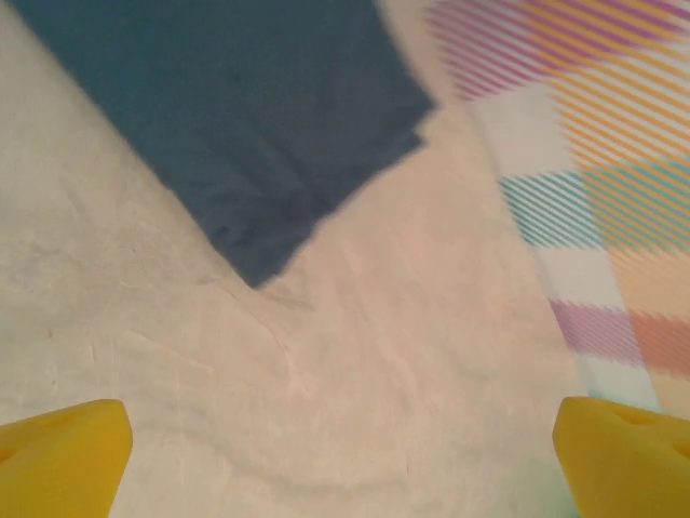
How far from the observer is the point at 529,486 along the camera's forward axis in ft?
1.662

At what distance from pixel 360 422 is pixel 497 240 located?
0.752 ft

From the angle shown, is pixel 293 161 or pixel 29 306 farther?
pixel 293 161

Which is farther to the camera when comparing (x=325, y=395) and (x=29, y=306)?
(x=325, y=395)

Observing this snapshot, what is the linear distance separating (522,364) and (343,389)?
0.797 feet

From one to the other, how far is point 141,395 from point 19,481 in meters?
0.218

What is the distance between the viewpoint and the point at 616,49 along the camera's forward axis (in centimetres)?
29.0

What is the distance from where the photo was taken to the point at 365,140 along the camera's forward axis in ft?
1.093

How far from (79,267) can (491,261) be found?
363mm

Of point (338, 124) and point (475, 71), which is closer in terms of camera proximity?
point (338, 124)

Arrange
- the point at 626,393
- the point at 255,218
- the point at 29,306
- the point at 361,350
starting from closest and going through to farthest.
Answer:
1. the point at 29,306
2. the point at 255,218
3. the point at 361,350
4. the point at 626,393

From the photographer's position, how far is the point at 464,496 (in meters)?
0.440

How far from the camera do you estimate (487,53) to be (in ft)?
1.158

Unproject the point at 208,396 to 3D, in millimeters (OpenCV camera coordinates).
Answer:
(-92, 93, 283)

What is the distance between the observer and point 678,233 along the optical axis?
1.138ft

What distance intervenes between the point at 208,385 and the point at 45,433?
220 mm

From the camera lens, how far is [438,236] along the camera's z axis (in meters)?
0.393

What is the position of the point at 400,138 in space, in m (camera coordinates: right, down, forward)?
(0.045, -0.099, 0.351)

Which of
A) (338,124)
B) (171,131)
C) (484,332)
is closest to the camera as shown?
(171,131)

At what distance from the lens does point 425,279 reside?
0.388 m

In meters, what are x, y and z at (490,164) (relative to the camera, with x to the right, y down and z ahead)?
(0.146, -0.094, 0.427)

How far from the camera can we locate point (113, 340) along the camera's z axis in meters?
0.249
